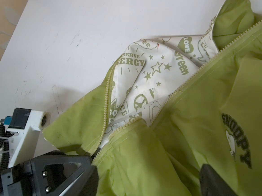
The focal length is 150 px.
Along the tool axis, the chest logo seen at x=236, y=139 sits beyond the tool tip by 0.05 m.
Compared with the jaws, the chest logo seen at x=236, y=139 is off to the right.
